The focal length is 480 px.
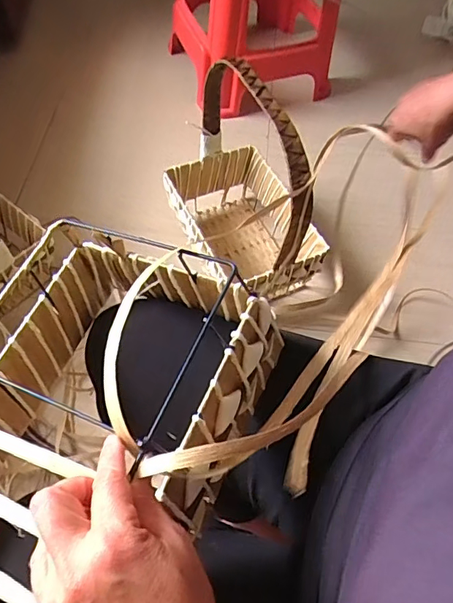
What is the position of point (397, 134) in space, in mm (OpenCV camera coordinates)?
(213, -208, 594)

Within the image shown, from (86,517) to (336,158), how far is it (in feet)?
3.703

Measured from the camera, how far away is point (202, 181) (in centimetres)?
113.5

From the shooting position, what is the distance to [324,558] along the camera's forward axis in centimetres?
36.8

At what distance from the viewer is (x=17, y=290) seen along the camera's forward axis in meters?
1.024

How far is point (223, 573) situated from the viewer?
421 mm

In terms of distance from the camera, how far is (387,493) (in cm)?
26.3

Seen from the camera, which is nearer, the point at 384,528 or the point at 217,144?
the point at 384,528

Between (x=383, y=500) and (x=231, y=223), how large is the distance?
3.259ft

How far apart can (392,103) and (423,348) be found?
1.033m

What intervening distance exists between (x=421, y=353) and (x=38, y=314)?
853 millimetres

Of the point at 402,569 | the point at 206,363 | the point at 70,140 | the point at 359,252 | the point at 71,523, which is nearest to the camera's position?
the point at 402,569

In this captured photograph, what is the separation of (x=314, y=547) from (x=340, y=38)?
5.176ft

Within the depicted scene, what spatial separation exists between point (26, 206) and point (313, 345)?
5.208 ft

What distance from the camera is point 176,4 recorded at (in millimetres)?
1442

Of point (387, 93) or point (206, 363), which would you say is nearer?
point (206, 363)

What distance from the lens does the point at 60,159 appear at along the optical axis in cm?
168.8

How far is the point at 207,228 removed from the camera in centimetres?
118.7

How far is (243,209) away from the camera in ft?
4.048

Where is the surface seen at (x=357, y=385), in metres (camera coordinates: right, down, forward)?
(0.136, 0.088, 0.496)

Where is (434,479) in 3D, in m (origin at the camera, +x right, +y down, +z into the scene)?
(0.105, 0.090, 0.242)

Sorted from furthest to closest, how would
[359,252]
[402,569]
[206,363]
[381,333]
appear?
[359,252] > [381,333] > [206,363] > [402,569]

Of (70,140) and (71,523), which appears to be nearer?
(71,523)
